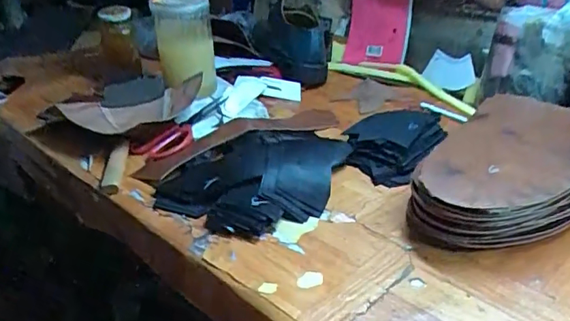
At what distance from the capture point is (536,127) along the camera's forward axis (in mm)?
658

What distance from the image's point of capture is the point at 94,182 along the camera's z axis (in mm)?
754

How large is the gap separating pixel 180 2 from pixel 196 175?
0.395 meters

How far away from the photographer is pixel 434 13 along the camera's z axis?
1.224m

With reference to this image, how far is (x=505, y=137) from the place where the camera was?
65.0cm

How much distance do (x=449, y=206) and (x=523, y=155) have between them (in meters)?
0.143

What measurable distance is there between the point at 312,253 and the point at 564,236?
294mm

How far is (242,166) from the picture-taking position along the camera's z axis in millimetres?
718

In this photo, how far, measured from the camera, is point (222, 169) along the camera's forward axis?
0.722 metres

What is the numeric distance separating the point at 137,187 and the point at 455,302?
0.438 metres

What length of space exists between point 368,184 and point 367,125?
0.113m

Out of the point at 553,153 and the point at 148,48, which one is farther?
the point at 148,48

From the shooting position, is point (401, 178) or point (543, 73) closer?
point (401, 178)

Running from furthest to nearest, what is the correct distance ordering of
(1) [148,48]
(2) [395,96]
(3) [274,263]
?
(1) [148,48]
(2) [395,96]
(3) [274,263]

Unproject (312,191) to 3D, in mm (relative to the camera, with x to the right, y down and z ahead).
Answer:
(35, 39, 660)

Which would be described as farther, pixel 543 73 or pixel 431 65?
pixel 431 65

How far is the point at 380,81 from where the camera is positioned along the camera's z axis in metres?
1.040

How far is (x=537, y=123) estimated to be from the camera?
665mm

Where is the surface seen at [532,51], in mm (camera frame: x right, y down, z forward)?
(393, -173, 814)

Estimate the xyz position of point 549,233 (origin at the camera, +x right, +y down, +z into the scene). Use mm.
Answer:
(297, 82, 573)

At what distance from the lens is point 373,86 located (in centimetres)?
104.1

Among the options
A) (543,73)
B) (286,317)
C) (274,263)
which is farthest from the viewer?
(543,73)
